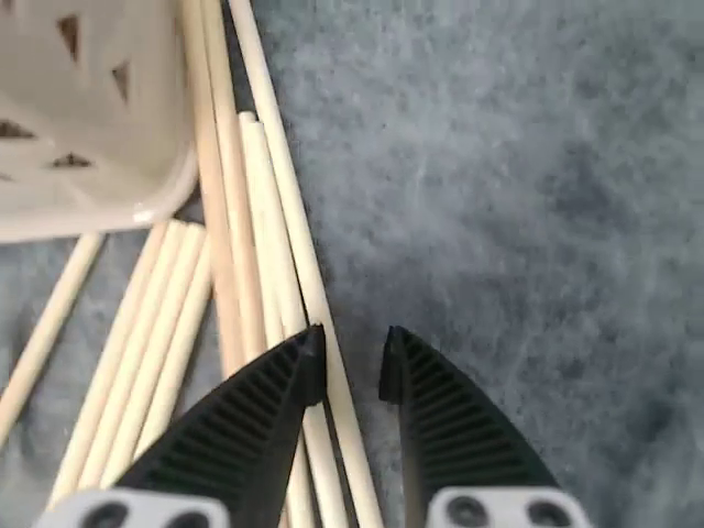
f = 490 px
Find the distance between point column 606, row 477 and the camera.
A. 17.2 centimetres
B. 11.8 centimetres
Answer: B
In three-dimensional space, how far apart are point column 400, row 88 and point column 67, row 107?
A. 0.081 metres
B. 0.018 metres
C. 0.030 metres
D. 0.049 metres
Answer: A
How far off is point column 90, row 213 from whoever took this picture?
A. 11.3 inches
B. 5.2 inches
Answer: B
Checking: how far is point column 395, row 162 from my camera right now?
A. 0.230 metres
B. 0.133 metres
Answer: B
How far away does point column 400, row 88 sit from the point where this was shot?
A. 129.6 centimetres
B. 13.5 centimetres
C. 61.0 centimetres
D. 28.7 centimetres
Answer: B
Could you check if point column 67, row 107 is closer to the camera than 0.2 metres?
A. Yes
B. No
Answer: A
